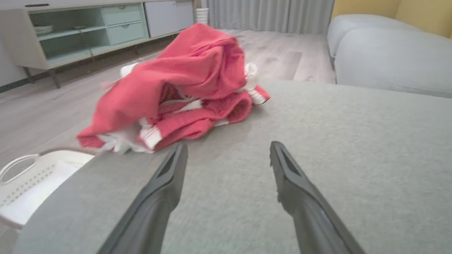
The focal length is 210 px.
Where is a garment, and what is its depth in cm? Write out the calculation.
Pixel: (184, 88)
Edges: (94, 148), (244, 55)
Apparent span = √((244 − 94)² + (148 − 55)²) = 176 px
Actual span ≈ 21.9 cm
Depth = focal length × actual span ÷ apparent span = 210 × 21.9 ÷ 176 = 26.1 cm
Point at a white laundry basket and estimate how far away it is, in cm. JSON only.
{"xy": [27, 184], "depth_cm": 55.4}
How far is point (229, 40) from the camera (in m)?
0.243
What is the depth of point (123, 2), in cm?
169.8
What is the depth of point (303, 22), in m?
3.227
